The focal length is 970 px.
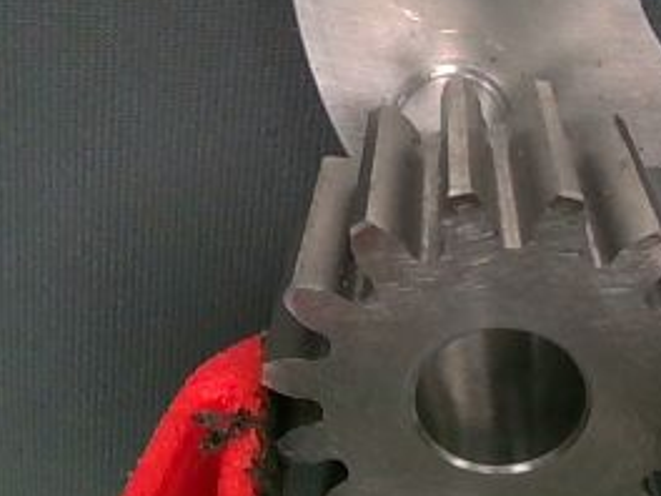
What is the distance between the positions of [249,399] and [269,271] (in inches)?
2.64

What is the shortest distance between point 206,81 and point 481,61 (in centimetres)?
4.0

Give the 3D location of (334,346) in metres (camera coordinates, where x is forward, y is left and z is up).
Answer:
(0.082, -0.001, -0.008)

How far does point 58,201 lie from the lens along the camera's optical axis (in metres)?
0.15

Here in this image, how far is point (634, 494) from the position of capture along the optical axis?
88 mm

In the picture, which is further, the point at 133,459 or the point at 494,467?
the point at 133,459

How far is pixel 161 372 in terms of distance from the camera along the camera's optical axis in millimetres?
160

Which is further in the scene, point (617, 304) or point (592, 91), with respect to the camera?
point (592, 91)

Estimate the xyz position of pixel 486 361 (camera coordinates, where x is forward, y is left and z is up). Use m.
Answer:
(0.091, -0.015, -0.010)

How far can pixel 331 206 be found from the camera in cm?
9.0

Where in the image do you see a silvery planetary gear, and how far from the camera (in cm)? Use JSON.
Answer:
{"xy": [497, 384], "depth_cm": 9.0}

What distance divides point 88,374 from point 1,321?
1.6 cm

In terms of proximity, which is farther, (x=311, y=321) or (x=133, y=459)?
(x=133, y=459)

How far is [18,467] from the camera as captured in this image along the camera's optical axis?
17.2 cm

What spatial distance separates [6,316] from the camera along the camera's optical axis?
15.9cm

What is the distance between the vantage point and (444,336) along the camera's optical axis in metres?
0.08

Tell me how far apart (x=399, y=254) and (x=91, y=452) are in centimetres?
10.7

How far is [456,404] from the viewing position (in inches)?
3.53
